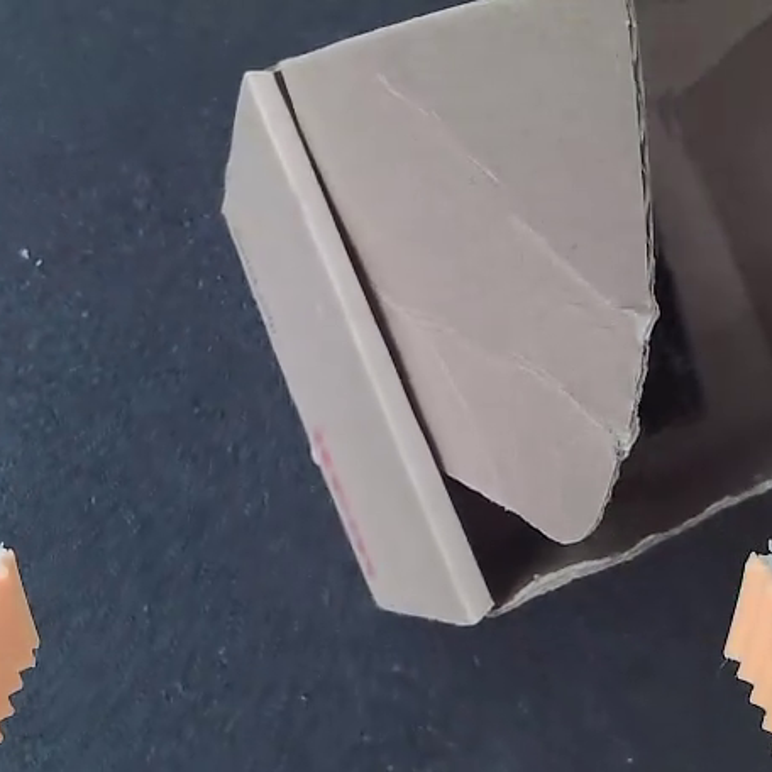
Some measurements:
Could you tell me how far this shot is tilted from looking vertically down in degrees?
17

